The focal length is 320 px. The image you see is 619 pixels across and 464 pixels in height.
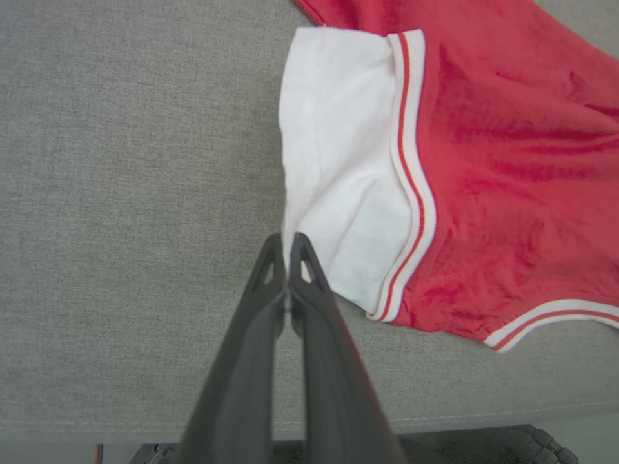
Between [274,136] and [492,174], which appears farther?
[492,174]

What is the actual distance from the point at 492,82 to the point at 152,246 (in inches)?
8.59

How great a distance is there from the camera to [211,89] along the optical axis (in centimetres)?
17.2

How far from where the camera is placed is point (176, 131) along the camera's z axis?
0.164 meters

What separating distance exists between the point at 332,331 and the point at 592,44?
352 mm

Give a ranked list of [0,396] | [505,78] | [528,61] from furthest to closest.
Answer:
[528,61] → [505,78] → [0,396]

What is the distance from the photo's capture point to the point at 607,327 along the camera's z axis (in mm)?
240

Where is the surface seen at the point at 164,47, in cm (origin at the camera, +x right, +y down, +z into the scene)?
(-8.2, -10.6, 16.7)

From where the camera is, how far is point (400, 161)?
17.7 cm

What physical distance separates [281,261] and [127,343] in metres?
0.117

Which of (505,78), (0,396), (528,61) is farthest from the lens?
(528,61)

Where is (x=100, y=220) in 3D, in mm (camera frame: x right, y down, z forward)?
(-108, -6, 152)

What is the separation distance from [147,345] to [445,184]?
0.632 feet

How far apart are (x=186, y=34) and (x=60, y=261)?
5.68 inches

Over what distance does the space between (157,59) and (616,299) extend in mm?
344

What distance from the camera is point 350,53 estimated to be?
16.0 centimetres

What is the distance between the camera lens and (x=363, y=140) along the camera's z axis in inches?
6.62

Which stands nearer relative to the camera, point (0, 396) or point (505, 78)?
point (0, 396)

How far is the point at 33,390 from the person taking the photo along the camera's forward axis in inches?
5.68

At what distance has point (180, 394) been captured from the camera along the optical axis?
0.164 meters

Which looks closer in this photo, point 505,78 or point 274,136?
point 274,136

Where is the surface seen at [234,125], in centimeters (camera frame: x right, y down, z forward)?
(-4.3, -6.0, 17.3)

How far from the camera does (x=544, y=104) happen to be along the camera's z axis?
0.208m
